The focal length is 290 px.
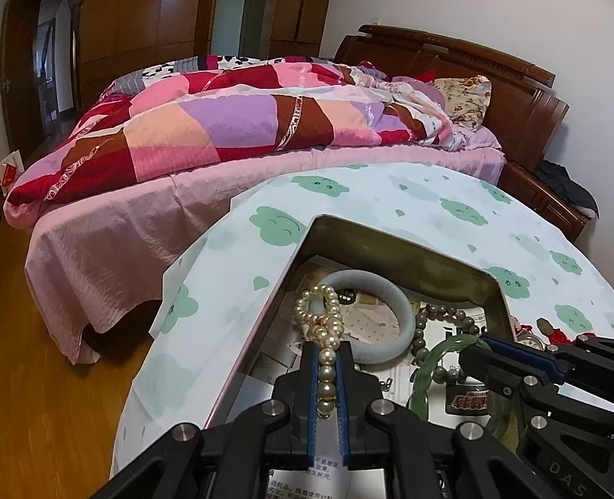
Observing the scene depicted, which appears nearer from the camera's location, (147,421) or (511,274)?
(147,421)

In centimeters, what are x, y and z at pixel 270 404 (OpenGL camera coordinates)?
(-1.1, -4.5, -7.5)

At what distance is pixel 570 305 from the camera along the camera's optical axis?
0.768 ft

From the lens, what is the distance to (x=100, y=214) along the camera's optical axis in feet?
1.701

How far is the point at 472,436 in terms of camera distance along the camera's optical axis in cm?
5.5

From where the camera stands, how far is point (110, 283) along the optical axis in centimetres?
60.1

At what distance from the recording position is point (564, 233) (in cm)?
97.1

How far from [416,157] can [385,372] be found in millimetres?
965

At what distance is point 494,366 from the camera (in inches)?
4.58

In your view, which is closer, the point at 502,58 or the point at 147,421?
the point at 147,421

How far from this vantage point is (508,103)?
3.876 ft

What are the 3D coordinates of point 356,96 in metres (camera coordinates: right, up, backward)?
(0.183, 0.608, -1.019)

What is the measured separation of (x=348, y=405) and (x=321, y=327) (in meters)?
0.051

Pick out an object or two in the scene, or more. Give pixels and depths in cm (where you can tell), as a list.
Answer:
- pearl strand [326,328]
- open tin [396,243]: 20.2 cm
- pale jade bangle [367,309]
- brown bead bracelet [433,323]
- green bangle [439,377]

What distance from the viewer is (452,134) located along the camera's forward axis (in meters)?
1.058

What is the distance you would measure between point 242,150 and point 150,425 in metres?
0.673

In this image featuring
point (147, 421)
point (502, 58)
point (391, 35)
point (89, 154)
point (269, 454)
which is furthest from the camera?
point (391, 35)

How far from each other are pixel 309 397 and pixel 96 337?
0.963 metres
